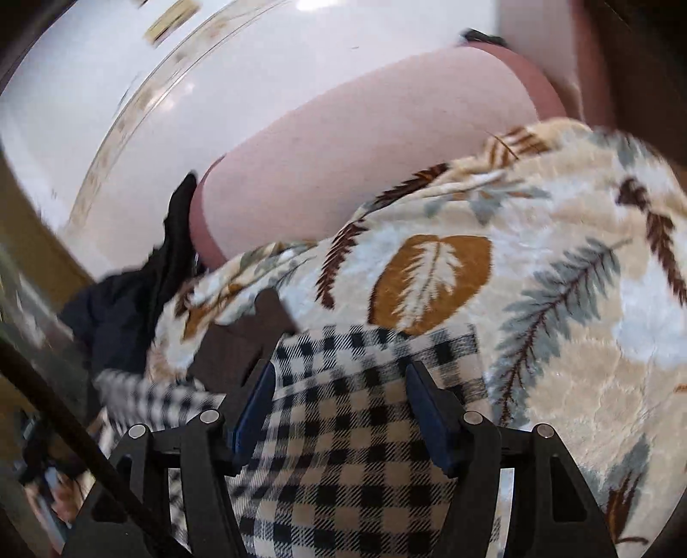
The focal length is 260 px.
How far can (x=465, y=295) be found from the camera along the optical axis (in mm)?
219

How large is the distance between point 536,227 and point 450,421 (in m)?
0.238

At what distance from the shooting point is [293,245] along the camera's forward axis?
453 mm

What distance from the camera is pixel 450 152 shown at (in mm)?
331

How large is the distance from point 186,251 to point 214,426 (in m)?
0.564

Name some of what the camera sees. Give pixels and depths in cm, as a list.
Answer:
- garment (241,338): 32.2 cm

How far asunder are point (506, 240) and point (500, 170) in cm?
14.9

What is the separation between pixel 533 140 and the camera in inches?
10.07

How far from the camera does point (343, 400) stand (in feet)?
0.593

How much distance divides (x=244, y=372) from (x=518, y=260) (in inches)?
12.04

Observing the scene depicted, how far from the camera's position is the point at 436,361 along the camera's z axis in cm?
15.5

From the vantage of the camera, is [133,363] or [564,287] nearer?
[564,287]

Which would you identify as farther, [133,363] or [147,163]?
[147,163]

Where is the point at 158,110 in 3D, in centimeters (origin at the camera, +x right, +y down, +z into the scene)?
(-53.6, -54.5, 49.2)

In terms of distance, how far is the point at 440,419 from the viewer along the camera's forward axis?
0.248ft

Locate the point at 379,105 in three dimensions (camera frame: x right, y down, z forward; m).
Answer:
(0.063, -0.302, 0.336)

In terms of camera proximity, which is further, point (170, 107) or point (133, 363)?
point (170, 107)

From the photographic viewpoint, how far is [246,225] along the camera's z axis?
45.1cm
